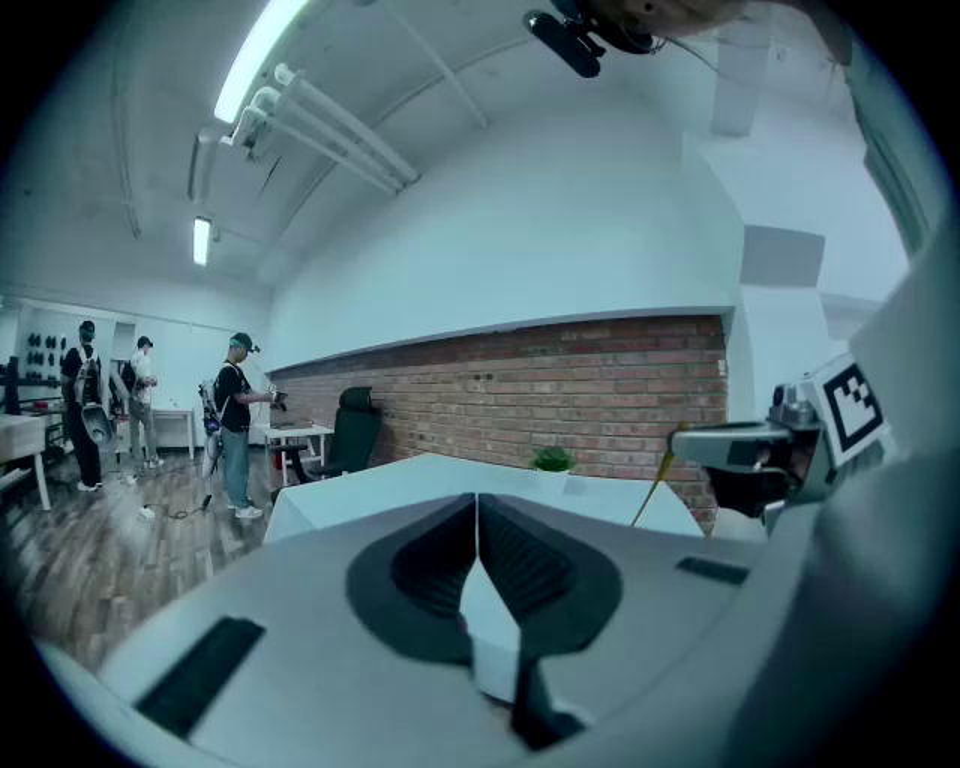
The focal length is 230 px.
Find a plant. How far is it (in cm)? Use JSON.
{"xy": [551, 459], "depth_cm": 71.3}
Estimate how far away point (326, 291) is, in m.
1.934
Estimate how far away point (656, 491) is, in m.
0.638
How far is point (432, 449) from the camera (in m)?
1.280
